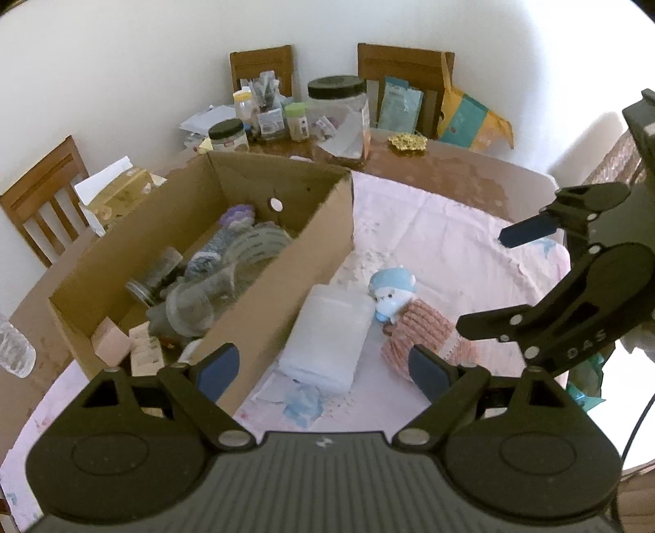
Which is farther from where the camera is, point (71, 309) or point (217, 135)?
point (217, 135)

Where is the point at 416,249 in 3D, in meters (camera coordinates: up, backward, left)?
(0.031, -0.343, -0.108)

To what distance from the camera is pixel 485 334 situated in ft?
0.48

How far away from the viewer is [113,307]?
303 millimetres

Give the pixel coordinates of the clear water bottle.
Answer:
(14,351)

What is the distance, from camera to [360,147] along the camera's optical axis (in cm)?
46.1

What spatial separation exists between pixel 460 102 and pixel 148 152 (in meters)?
1.24

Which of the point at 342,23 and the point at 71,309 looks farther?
the point at 342,23

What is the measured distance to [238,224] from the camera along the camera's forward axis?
371mm

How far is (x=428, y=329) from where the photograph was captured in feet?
0.78

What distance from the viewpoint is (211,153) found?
1.171 ft

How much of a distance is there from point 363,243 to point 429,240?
3.16 inches

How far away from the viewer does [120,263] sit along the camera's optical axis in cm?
29.8

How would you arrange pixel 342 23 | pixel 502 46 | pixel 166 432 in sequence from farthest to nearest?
pixel 342 23 → pixel 502 46 → pixel 166 432

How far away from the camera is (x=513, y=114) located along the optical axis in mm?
801

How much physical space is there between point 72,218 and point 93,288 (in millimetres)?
947

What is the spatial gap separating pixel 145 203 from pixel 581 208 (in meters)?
0.42

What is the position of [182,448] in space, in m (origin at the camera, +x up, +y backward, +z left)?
(-0.036, -0.051, 0.030)
